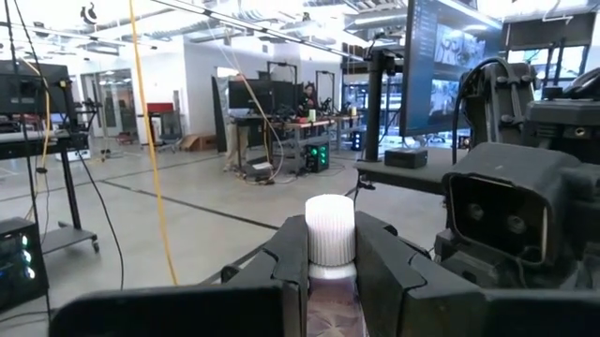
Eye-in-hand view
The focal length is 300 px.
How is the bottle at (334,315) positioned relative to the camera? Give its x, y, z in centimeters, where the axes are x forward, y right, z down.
9.5, 1.0, 4.5
